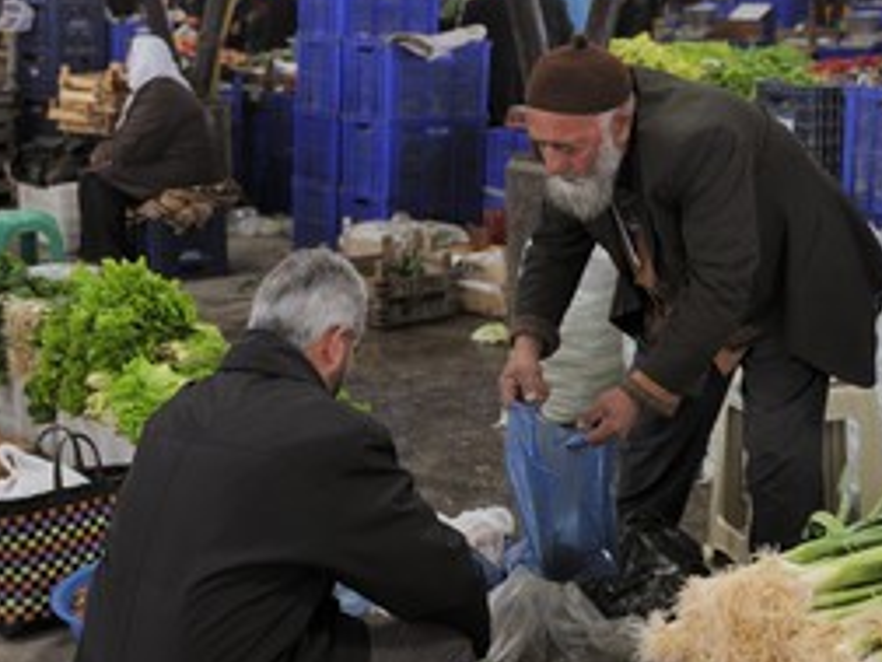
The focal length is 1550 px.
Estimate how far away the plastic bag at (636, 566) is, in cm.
366.4
